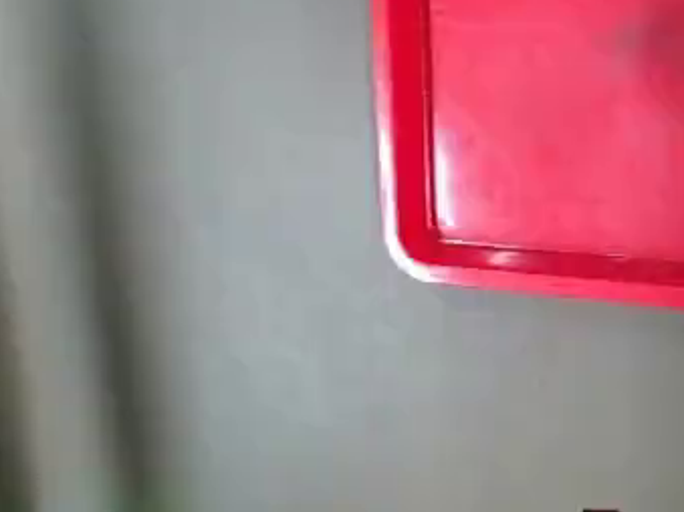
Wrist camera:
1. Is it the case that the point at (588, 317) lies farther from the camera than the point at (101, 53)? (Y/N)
N.
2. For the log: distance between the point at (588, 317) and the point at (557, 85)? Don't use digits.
Sixteen centimetres.
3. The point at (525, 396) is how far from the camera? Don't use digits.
Fifty-seven centimetres.
